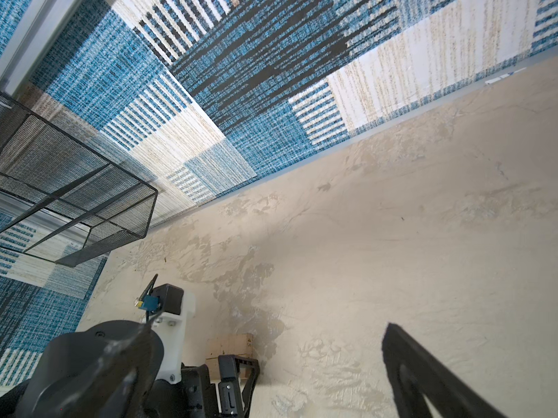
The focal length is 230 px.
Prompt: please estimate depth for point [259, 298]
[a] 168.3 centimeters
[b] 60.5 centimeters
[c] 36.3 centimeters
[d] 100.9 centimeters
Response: [c] 36.3 centimeters

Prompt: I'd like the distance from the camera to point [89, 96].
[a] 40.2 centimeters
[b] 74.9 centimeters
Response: [a] 40.2 centimeters

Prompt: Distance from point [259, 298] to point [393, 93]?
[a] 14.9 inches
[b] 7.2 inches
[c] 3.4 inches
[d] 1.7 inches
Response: [a] 14.9 inches

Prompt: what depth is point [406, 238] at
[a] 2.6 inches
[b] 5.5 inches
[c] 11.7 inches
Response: [c] 11.7 inches

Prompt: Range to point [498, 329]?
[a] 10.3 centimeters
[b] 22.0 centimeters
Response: [b] 22.0 centimeters

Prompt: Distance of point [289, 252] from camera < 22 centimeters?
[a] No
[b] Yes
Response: [a] No

